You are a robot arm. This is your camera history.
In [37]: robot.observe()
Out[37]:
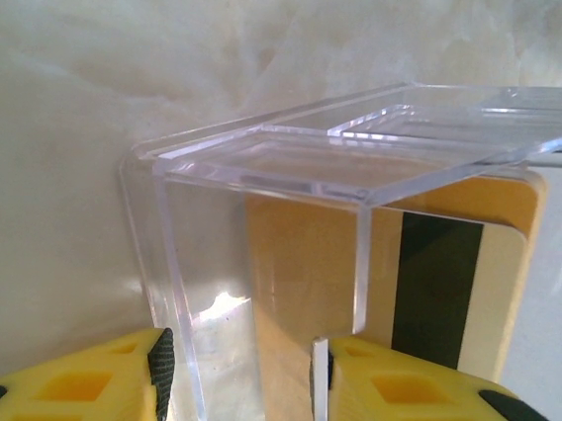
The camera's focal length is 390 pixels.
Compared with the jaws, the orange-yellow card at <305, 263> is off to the right.
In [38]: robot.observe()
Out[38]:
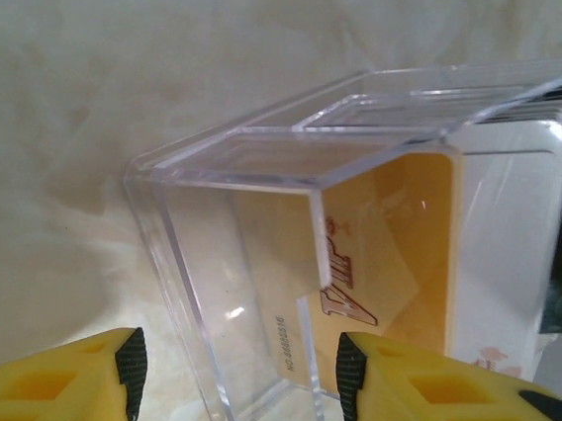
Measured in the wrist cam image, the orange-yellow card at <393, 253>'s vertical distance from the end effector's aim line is 22mm up.
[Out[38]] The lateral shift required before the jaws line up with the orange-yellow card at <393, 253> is 35mm to the right.
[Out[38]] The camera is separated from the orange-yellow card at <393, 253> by 91mm.
